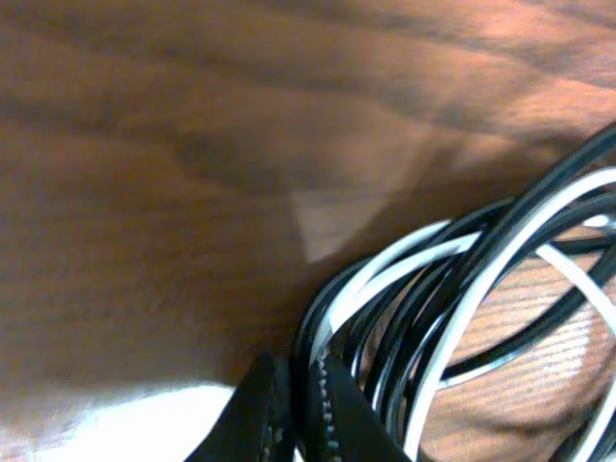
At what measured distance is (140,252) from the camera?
82mm

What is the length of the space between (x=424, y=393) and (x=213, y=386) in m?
0.049

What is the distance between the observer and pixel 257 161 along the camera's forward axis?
85 mm

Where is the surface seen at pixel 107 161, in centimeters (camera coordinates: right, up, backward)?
(-3.7, 1.3, -7.6)

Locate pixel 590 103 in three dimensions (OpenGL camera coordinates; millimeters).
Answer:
(74, 33, -110)

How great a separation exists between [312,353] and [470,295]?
3.8 cm

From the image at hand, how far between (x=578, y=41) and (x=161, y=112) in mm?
100

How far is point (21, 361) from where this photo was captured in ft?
0.265

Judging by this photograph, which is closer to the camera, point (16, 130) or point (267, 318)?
point (16, 130)

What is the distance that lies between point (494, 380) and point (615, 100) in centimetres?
8.4

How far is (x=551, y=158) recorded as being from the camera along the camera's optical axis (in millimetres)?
110

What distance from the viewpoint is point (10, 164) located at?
7.1 cm

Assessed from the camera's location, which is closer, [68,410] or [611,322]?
[68,410]

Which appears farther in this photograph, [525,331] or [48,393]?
[525,331]

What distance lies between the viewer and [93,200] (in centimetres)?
7.7

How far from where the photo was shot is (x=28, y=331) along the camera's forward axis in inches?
3.13

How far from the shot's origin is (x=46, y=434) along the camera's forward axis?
8.6cm
